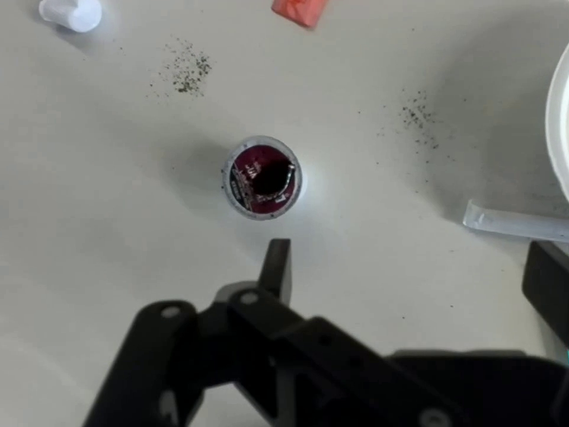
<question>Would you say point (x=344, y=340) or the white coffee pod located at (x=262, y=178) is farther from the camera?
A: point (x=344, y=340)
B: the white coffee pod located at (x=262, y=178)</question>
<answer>B</answer>
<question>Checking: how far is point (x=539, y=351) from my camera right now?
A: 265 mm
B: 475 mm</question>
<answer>A</answer>
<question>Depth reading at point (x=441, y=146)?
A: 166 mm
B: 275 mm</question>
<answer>B</answer>
